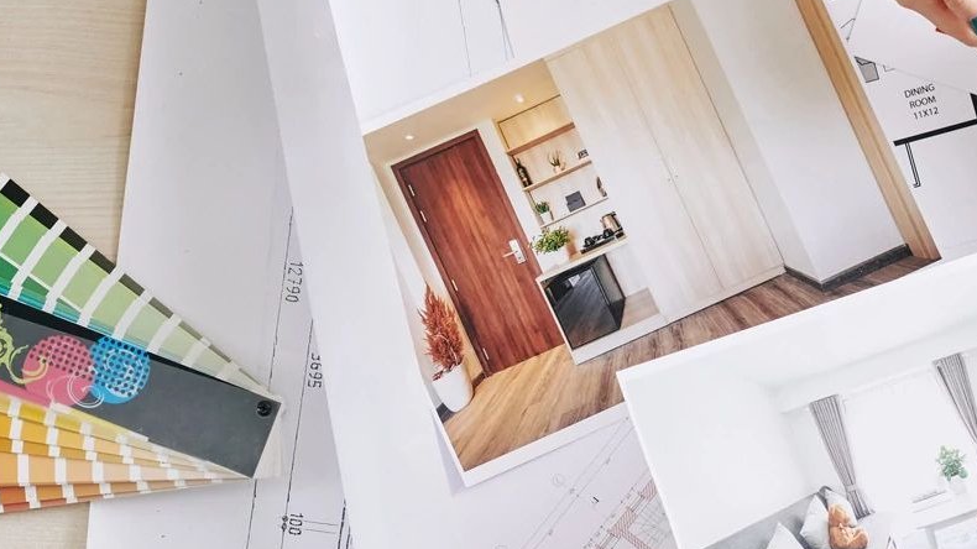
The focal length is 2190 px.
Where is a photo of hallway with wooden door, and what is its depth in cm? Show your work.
Position in the image: (637, 203)
Opposite edges: (417, 328), (857, 82)
Size in the image = √((857 - 417)² + (328 - 82)²) = 504 px
Real size ≈ 28.1 cm
Distance from the camera = focal length · real size / size in the image = 2190 · 28.1 / 504 = 122.1 cm
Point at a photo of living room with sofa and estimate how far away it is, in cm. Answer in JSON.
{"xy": [924, 470], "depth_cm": 114.7}
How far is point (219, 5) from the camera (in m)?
1.241
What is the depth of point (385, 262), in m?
1.212
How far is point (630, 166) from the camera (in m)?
1.217
